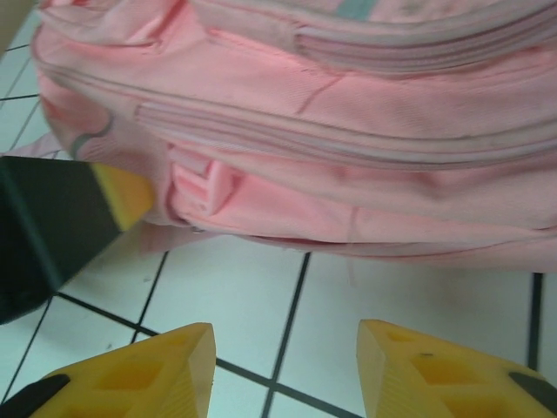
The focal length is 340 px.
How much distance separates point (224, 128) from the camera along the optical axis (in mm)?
133

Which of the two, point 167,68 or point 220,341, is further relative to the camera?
point 220,341

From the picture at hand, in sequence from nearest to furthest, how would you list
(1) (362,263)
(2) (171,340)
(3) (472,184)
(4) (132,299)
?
1. (2) (171,340)
2. (3) (472,184)
3. (1) (362,263)
4. (4) (132,299)

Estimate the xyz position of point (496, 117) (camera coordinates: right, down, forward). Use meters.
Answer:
(0.061, -0.026, 0.095)

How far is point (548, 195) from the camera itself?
8.9 cm

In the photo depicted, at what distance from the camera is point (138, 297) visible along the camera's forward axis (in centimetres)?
22.5

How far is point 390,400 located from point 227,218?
106 millimetres

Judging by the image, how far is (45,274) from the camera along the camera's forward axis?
141 mm

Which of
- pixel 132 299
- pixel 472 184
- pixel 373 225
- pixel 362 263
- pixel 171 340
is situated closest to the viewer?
pixel 171 340

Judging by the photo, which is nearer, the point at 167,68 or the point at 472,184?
the point at 472,184

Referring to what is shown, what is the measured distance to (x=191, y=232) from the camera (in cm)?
22.3

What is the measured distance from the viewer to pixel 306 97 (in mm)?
119

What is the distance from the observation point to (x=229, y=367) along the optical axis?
178 millimetres

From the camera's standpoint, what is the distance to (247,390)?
0.17 metres

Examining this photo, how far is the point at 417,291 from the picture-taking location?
153 mm

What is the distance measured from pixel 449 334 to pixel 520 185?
0.08 m

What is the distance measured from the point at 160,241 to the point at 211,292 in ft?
0.20

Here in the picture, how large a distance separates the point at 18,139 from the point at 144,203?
1.107ft

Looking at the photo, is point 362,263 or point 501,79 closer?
point 501,79

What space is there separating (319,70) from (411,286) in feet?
0.33

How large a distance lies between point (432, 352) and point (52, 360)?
0.26 m

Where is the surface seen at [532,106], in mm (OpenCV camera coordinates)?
(68, -28, 91)

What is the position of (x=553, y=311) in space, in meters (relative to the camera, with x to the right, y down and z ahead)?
(0.105, 0.038, 0.130)
